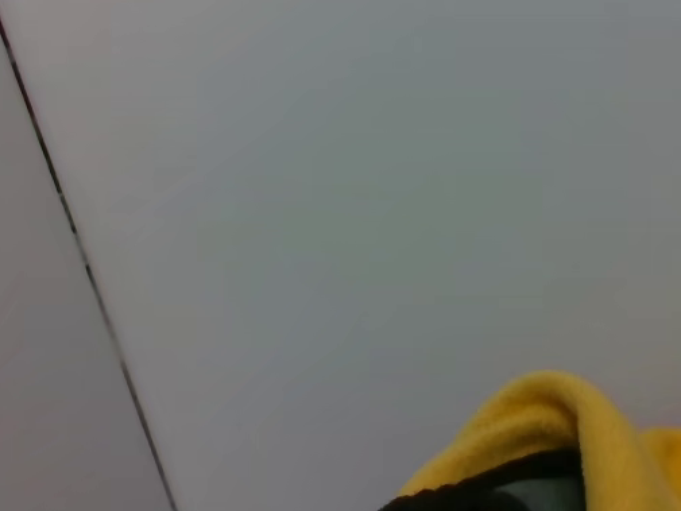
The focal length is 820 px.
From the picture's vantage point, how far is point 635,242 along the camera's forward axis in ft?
2.27

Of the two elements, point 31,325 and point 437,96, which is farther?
point 31,325

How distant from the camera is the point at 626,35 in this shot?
646 millimetres

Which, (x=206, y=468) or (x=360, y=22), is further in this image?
(x=206, y=468)

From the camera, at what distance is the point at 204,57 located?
780mm

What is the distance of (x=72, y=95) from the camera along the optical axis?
84.4 centimetres

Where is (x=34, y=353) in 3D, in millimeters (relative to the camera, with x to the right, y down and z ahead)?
(-324, 104, 886)

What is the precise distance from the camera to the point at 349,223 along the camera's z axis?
77.7 cm

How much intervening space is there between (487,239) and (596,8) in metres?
0.21

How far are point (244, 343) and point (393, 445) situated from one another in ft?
0.61

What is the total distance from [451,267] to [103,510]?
48.8 cm

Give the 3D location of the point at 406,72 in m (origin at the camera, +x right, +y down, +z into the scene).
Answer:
(0.058, -0.161, 0.715)

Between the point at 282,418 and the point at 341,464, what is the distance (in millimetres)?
78

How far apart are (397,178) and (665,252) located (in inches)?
9.40

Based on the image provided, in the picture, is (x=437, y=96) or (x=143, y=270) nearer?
(x=437, y=96)

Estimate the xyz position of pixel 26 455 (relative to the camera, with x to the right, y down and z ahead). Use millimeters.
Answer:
(-327, 208, 875)

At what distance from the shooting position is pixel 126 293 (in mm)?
897

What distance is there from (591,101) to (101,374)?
1.967 feet

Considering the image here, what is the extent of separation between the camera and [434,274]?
30.05 inches

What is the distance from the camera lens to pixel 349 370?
2.711 feet

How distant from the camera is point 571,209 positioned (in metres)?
0.70
